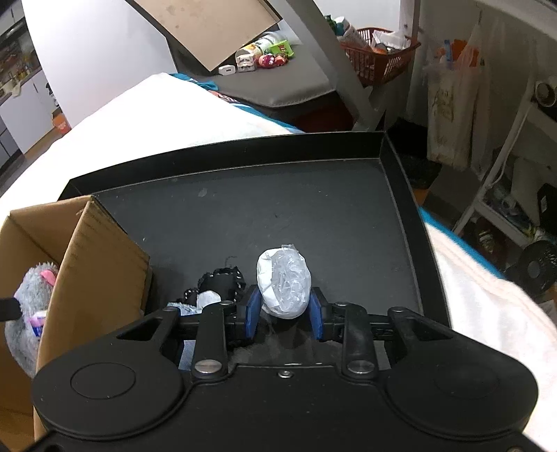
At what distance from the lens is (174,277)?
206 mm

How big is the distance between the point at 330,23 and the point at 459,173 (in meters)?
0.47

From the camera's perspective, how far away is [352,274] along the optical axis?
0.628ft

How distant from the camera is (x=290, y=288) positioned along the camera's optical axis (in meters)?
0.13

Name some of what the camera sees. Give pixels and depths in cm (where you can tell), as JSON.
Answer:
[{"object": "pale cloth", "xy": [205, 298]}, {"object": "black tray", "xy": [278, 208], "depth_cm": 23.5}, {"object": "box", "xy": [87, 264], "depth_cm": 12.2}, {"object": "tilted board", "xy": [205, 24], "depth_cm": 52.4}]

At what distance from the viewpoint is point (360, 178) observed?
0.25 meters

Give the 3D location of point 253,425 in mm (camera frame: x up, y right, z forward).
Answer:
(-38, -6, 39)

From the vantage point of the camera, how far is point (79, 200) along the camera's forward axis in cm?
13.5

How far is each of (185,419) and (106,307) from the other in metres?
0.14

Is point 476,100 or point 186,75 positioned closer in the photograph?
point 476,100

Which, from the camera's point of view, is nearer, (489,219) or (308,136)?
(308,136)

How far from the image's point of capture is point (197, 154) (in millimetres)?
260

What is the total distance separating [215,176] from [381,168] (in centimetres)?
17.7

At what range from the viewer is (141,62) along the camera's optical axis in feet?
3.71

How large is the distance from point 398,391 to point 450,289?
6.35 inches

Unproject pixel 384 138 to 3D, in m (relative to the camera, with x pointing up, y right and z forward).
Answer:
(0.090, 0.099, 0.235)

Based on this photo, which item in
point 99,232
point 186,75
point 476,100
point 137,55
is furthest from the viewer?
point 137,55

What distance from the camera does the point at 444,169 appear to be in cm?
60.0
